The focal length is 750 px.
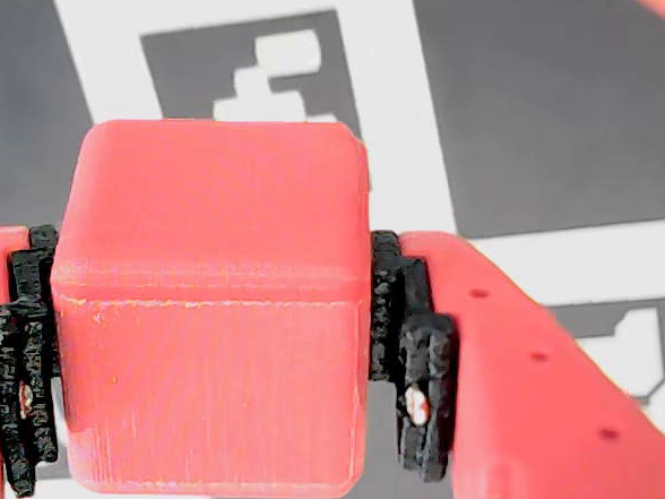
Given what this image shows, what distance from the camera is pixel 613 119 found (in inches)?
5.89

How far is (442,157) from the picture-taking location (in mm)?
160

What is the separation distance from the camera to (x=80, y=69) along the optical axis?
0.536ft

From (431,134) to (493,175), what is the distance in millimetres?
17

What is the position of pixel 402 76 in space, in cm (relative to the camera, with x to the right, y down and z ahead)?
(1.4, -3.6, 15.3)

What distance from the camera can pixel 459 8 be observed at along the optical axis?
0.474ft

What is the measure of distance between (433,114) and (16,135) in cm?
9.8

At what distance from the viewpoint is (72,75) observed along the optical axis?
16.4cm

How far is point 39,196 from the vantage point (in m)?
0.178

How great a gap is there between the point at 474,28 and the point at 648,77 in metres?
0.037

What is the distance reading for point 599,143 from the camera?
0.152m

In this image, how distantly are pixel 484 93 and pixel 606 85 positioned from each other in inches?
0.99

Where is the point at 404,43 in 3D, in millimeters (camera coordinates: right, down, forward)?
(15, -42, 150)

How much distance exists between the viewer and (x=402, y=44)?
0.150m

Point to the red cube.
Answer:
(209, 304)
